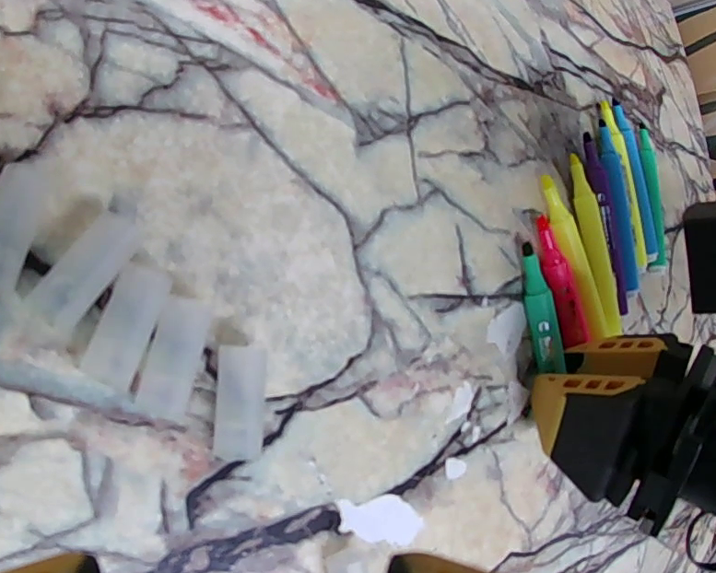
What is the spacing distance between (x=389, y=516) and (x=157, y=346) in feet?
0.41

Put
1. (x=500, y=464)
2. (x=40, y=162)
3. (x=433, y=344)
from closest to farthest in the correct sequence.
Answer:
(x=40, y=162), (x=433, y=344), (x=500, y=464)

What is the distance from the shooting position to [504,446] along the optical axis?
0.29m

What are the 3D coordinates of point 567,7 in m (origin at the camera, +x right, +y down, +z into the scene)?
(0.165, -0.202, 0.402)

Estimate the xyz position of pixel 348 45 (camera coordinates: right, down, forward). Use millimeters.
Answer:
(-1, -100, 243)

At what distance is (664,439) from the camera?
0.786ft

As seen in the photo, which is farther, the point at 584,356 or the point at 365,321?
the point at 584,356

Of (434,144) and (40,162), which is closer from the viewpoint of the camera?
(40,162)

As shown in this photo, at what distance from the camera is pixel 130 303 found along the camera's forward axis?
16.6 centimetres

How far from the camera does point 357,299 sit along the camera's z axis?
0.766 ft

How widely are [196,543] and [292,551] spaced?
0.04m

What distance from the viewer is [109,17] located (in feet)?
0.57

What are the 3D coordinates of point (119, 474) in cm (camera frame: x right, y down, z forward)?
(-6.9, 5.7, 16.7)

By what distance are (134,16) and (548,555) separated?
344 millimetres

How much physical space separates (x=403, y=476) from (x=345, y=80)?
16.2cm

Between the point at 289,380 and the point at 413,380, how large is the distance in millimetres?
63

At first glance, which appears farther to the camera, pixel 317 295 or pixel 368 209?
pixel 368 209

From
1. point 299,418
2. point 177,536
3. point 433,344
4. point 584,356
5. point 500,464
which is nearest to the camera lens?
point 177,536

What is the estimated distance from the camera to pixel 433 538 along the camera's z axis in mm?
256

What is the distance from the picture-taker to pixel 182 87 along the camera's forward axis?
19.1cm

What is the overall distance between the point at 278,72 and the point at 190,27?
0.04 metres

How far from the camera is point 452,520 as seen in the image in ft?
0.87

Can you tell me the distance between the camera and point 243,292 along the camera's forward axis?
20.1 cm
